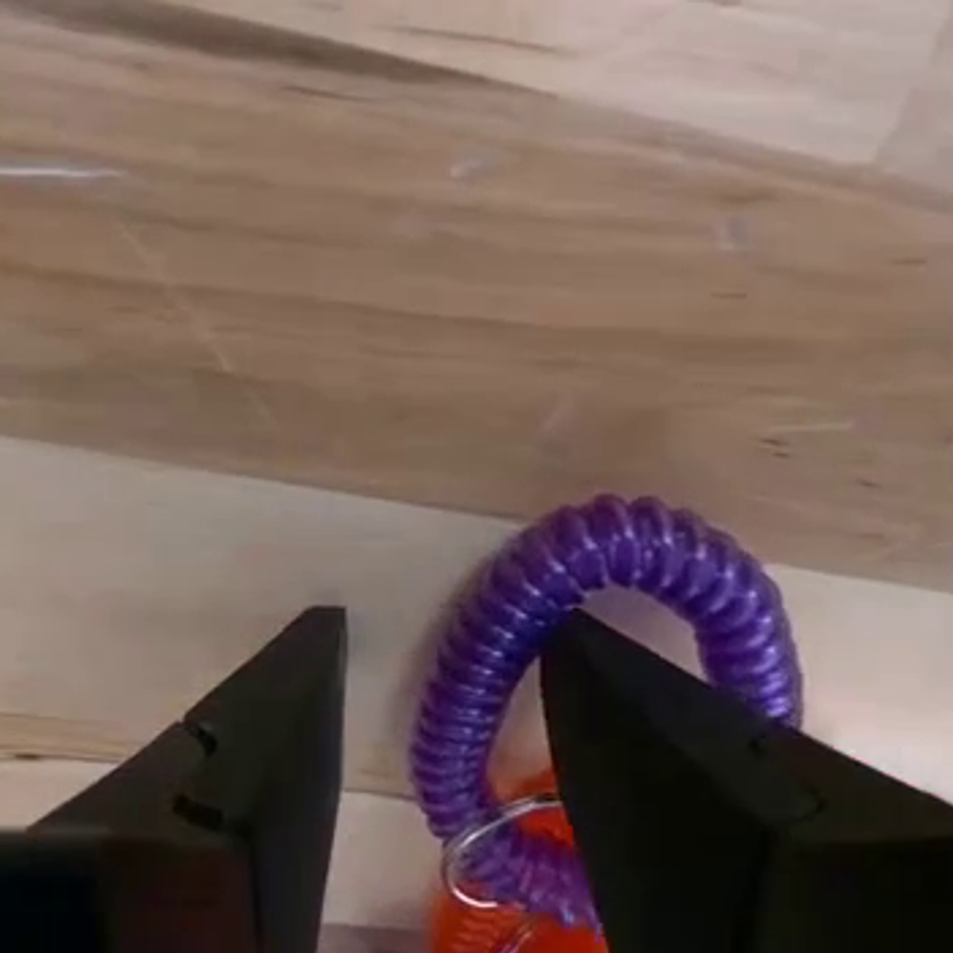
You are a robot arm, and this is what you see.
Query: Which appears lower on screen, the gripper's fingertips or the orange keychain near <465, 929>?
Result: The orange keychain near <465, 929> is lower in the 2D image.
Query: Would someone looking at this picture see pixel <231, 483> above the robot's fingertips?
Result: Yes.
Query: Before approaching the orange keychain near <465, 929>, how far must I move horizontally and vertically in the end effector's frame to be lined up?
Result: It's 0.006 m to the right and 0.058 m down in the gripper's frame.
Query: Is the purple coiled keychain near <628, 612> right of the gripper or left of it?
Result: I'd say right.
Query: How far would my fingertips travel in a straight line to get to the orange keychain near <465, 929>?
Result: The orange keychain near <465, 929> is 0.059 m away.
